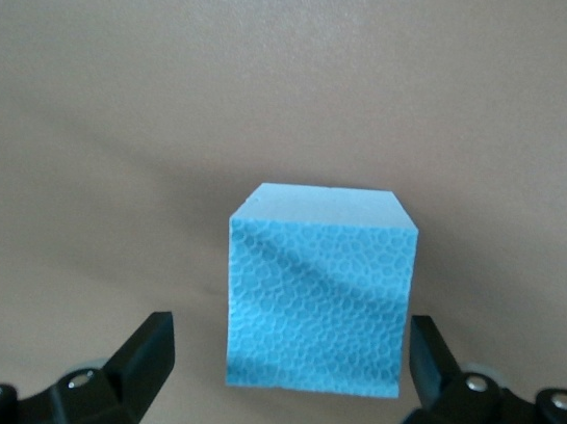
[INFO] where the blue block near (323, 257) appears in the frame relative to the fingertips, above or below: above
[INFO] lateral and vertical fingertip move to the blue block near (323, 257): 1.1 cm right, 3.8 cm up
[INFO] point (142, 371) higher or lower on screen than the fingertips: lower
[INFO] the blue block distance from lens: 12.8 cm
